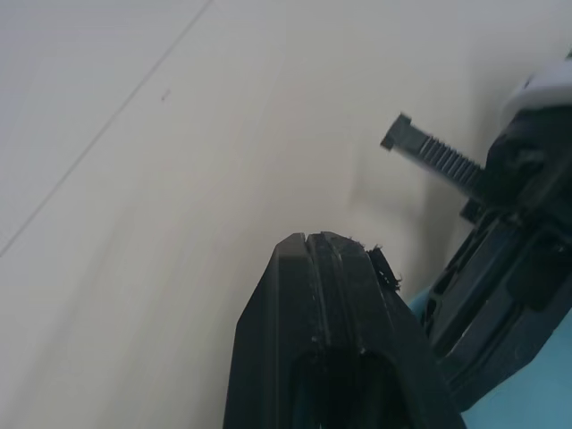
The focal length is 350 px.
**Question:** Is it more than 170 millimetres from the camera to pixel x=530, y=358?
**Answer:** no

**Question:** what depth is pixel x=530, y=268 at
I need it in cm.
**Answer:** 9.2 centimetres

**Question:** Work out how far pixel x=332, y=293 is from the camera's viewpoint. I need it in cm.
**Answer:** 6.5 centimetres

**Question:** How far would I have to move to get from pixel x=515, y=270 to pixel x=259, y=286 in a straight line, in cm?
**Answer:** 7.0 centimetres

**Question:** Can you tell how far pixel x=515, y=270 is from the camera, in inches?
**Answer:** 3.7 inches

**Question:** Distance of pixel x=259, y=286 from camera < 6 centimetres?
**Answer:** no

